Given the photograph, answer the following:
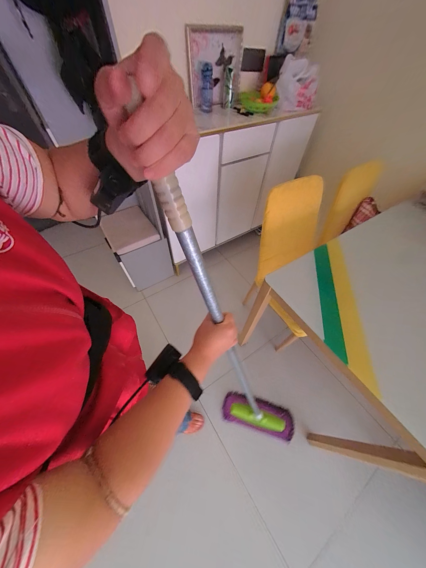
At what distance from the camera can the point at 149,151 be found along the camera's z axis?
168 millimetres

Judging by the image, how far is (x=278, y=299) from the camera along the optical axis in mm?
686

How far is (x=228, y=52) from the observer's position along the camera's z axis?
1061mm

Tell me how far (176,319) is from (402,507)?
1.486m

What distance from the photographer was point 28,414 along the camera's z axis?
0.479 feet

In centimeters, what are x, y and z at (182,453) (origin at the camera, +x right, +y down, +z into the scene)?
(-15.0, 83.3, 92.1)

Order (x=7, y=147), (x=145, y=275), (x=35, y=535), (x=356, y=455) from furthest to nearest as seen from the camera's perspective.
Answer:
(x=145, y=275) > (x=356, y=455) > (x=7, y=147) > (x=35, y=535)

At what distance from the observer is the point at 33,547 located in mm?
126

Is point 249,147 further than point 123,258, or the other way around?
point 123,258

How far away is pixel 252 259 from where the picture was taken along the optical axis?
1.790 metres

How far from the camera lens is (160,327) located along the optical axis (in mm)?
1395

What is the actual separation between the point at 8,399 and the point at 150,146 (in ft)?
0.750

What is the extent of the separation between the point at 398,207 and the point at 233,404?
4.427 feet

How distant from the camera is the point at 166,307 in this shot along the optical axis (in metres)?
1.477

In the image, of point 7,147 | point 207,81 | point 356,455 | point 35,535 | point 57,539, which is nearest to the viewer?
point 35,535

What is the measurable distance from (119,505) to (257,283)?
1.003 m

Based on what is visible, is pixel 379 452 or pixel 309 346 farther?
pixel 309 346

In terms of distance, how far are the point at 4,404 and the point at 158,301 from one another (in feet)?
4.480

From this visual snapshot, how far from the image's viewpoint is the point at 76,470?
204 mm

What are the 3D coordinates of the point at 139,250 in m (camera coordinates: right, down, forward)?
(-0.486, -0.223, 1.246)

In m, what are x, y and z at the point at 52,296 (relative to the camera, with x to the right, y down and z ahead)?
(-0.180, 0.014, 0.210)

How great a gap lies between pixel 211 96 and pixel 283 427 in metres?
1.862

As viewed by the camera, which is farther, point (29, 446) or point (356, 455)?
point (356, 455)
